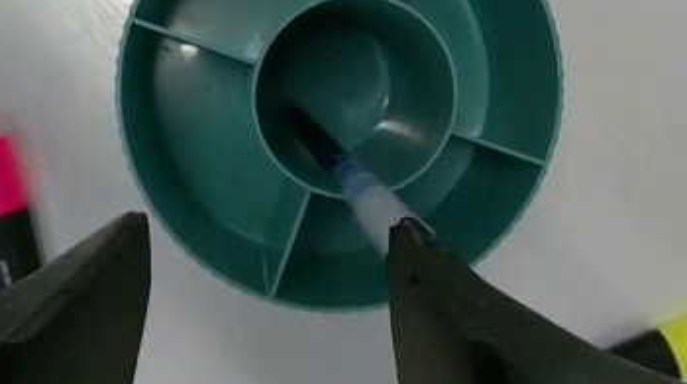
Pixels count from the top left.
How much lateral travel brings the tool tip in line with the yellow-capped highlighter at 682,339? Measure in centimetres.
It comes to 18.7 cm to the right.
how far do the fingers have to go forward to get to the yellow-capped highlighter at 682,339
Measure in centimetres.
7.7 cm in the pointing direction.
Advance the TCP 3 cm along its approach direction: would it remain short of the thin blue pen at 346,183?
yes
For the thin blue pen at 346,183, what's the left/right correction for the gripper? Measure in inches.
My estimate is 0.8 in to the right.
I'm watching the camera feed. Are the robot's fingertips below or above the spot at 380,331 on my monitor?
The robot's fingertips appear above the spot at 380,331 in the camera image.
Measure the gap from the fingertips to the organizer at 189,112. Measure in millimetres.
Approximately 179 mm.
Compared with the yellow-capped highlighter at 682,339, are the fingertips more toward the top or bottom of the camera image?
The fingertips are nearer the top of the camera image than the yellow-capped highlighter at 682,339.
